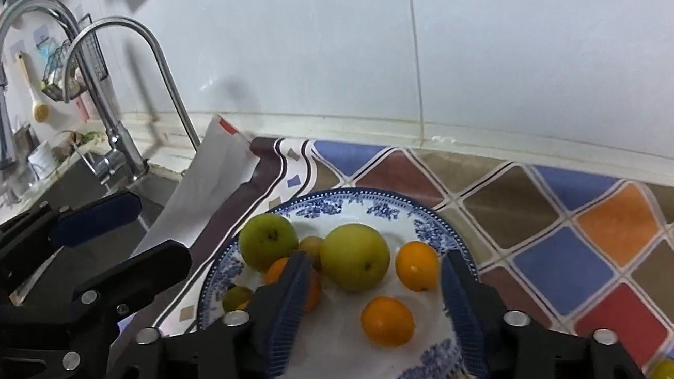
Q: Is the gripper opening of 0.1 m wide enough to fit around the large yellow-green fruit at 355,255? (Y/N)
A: Y
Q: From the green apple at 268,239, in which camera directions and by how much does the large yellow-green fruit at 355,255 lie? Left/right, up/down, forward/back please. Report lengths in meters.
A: 0.067 m to the right, then 0.005 m down, then 0.020 m back
